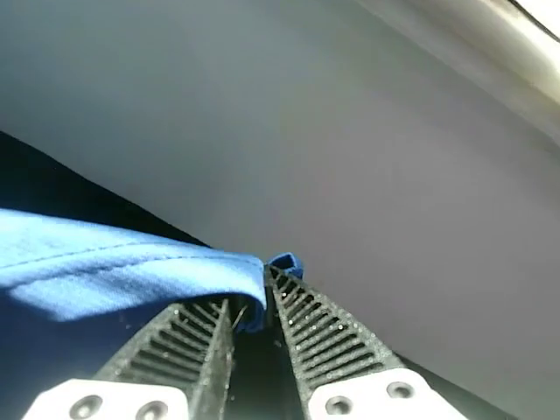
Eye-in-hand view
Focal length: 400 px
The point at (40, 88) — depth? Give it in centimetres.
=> 33.5 cm, roughly.
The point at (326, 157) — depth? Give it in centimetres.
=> 29.8 cm, roughly.
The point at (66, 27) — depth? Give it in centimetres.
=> 29.5 cm, roughly.
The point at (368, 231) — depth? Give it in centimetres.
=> 32.7 cm, roughly.
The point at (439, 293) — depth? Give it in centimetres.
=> 34.5 cm, roughly.
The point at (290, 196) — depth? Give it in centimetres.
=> 33.0 cm, roughly.
